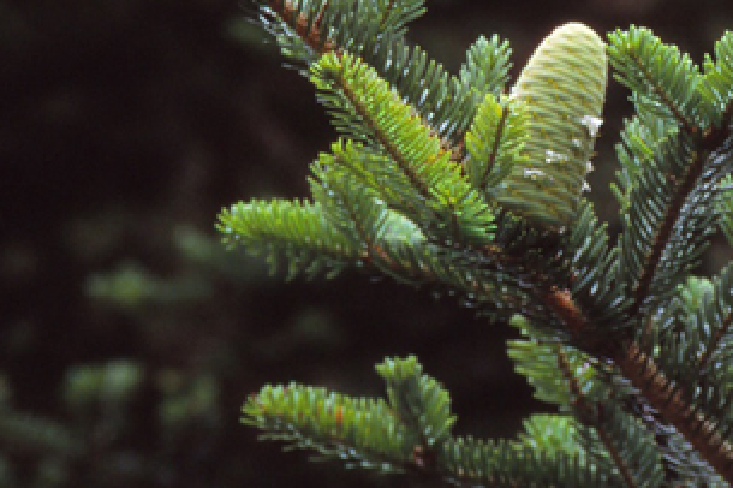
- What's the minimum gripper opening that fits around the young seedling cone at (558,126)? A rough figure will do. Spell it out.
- Four centimetres
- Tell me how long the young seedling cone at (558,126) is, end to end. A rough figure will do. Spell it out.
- Nine centimetres
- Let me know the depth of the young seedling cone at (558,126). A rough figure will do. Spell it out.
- Seventy-four centimetres
